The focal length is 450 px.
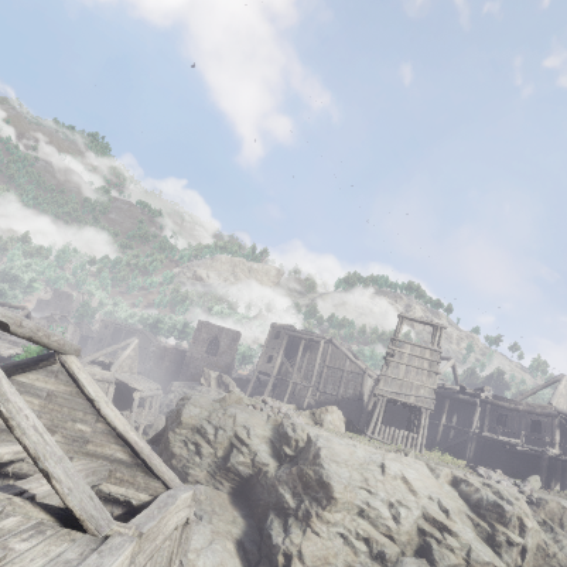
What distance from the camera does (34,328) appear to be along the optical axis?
37.8 feet

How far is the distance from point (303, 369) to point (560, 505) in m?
32.0

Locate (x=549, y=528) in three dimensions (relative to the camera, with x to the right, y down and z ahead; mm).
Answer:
(13030, 12131, 20330)

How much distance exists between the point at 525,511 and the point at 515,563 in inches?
89.3

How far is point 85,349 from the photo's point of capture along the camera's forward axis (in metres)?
78.7

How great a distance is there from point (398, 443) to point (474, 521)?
752 cm

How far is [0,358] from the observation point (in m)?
33.3

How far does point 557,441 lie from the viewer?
94.7 feet

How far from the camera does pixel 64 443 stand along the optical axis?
12.5 m

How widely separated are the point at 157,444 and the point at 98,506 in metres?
18.6

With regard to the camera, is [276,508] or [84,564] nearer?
[84,564]

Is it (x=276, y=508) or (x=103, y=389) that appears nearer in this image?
(x=276, y=508)

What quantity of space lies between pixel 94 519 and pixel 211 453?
47.6 ft

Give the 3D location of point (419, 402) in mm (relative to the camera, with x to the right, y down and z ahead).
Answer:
(8637, 7722, 27427)

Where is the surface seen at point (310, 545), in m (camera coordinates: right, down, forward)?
(1.09, 10.23, 16.87)

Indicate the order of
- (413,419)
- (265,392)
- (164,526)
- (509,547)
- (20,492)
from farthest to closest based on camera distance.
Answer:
(265,392)
(413,419)
(509,547)
(164,526)
(20,492)

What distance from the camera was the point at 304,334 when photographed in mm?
49780

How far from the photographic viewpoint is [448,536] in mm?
18084

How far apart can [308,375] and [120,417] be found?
38871 mm

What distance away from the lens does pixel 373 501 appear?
18.5 m

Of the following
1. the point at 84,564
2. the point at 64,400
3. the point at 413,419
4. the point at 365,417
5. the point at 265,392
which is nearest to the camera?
the point at 84,564

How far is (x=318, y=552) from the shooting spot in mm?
16714
